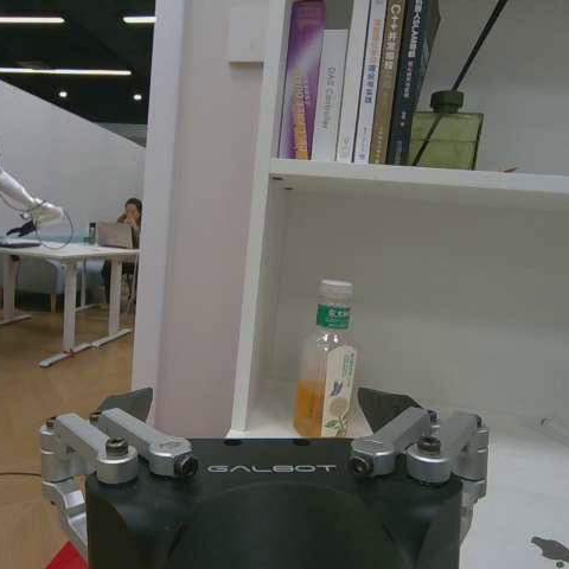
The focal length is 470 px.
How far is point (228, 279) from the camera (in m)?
0.845
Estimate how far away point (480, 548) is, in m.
0.391
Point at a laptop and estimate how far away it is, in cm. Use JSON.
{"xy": [110, 234], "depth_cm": 440.6}
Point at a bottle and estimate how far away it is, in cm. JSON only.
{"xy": [330, 355], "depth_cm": 56.7}
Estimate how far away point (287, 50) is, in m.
0.591
